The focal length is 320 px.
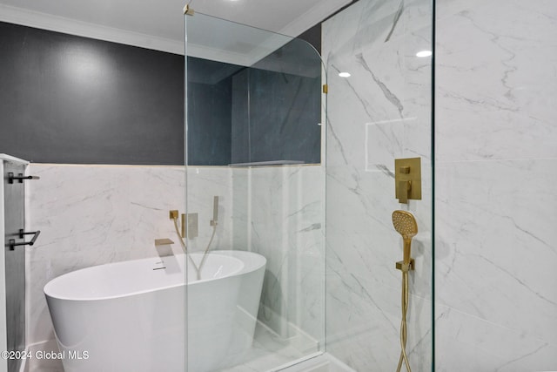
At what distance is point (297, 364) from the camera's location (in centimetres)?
171

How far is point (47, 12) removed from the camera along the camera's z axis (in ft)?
8.25

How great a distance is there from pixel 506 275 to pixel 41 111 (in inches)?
128

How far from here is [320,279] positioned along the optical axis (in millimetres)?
1730

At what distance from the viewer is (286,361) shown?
1.71m

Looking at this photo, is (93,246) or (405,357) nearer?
(405,357)

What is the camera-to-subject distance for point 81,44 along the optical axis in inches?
107

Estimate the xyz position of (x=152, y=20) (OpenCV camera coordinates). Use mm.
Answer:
(-1048, -1379, 2633)

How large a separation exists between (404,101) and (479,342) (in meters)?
1.00

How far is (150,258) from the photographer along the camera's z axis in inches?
112

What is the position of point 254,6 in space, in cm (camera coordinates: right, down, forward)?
(-12, -92, 162)

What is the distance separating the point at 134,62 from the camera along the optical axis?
292 cm

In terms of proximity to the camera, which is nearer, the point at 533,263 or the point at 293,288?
the point at 533,263

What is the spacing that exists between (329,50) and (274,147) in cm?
60

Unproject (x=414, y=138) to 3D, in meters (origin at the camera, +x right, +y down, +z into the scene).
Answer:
(0.52, -0.18, 1.21)

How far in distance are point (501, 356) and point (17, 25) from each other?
3715 mm

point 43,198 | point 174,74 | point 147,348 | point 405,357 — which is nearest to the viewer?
point 405,357

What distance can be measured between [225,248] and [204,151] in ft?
1.68

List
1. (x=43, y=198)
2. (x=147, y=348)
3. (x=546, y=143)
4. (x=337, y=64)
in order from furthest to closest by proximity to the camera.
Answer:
1. (x=43, y=198)
2. (x=147, y=348)
3. (x=337, y=64)
4. (x=546, y=143)

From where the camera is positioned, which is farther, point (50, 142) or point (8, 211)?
point (50, 142)

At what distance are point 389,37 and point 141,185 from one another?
2.40 metres

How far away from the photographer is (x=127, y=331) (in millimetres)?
1938

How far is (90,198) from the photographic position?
2676 millimetres
